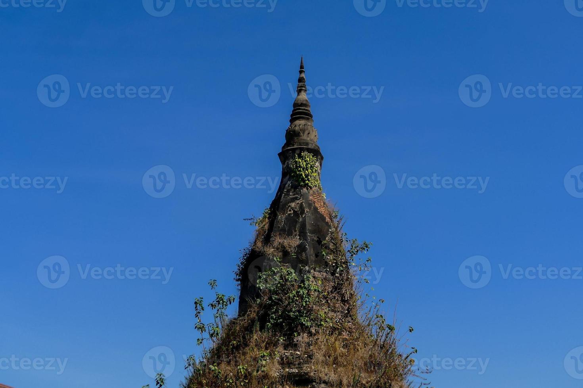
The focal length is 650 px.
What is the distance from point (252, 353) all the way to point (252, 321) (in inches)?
37.8

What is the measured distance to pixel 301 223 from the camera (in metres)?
14.2

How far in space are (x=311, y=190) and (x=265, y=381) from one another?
465 centimetres

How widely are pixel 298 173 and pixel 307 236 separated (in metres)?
1.58

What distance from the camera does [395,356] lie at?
498 inches

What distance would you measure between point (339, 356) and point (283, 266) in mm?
2373

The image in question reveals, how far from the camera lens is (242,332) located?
42.9ft

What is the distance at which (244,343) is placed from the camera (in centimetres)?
1288

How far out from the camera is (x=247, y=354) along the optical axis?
40.7ft

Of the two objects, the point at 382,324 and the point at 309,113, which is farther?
the point at 309,113

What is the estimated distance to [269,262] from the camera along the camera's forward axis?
1391 cm

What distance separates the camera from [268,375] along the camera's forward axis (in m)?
11.9

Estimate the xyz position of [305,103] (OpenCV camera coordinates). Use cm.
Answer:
(33, -222, 1590)

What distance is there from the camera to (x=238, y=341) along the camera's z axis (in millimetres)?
12922

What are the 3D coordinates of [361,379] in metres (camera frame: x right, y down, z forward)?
(1.28, 3.43, 12.02)

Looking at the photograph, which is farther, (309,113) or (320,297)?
(309,113)

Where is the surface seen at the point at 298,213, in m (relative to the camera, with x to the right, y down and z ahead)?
(0.14, 0.42, 14.39)

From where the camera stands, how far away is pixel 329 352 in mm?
12297

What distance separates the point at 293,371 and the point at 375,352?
169 cm

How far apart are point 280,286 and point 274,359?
64.2 inches
